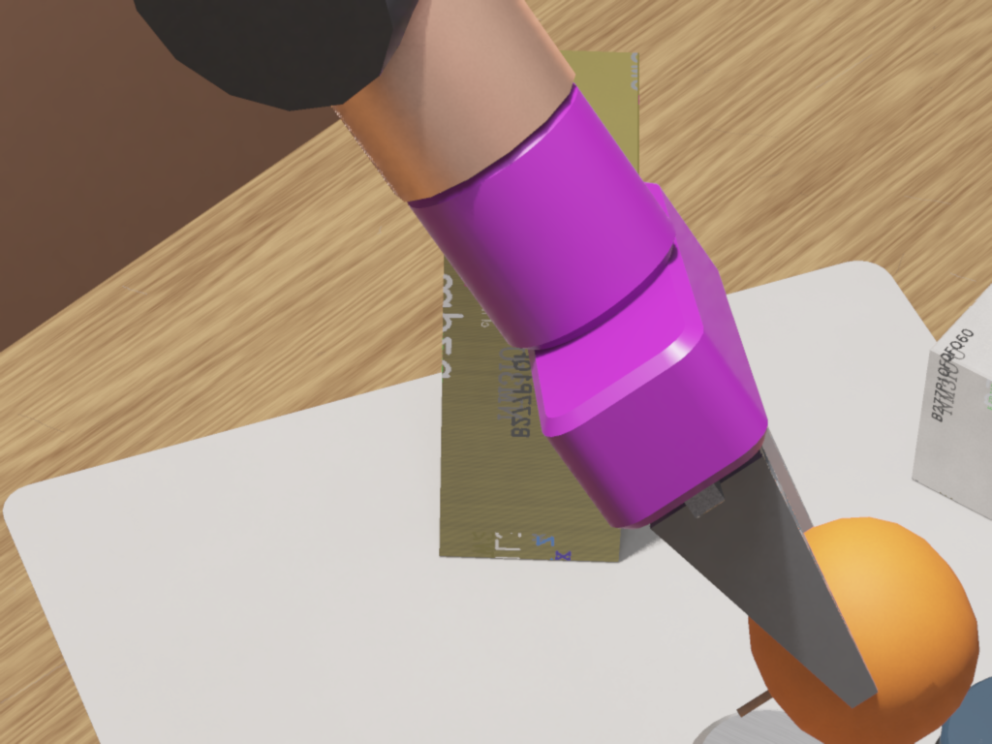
The z-distance from the camera to point [590, 547] is 1.41 m.
The z-distance from the camera to point [599, 448] is 0.89 m.
Along the camera's viewing axis, point [318, 116] is 1.92 m out.
From the lens, point [484, 218] is about 0.92 m away.
The camera sees point [869, 125] at a depth of 1.59 m.
Between point [555, 429] and point [877, 76], the object deeper in the scene is point [877, 76].
Measured in 3D, the distance from point [869, 125] to point [484, 218] is 0.70 m.
